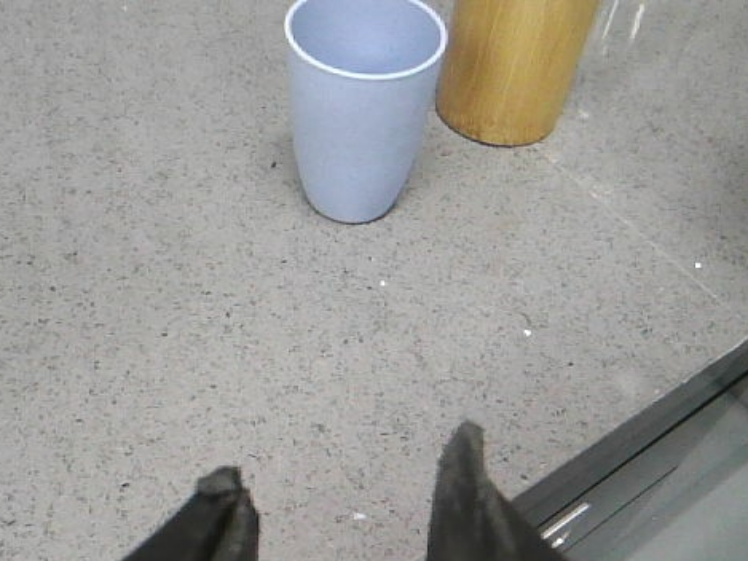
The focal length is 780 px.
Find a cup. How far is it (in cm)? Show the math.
Pixel: (350, 80)
Edge pixels: (292, 111), (426, 111)
Apparent size = 426 - 292 = 134 px
Physical size ≈ 6.6 cm
Depth = focal length * physical size / apparent size = 780 * 6.6 / 134 = 38.4 cm
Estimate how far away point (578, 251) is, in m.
0.45
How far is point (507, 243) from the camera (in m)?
0.45
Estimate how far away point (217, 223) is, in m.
0.44
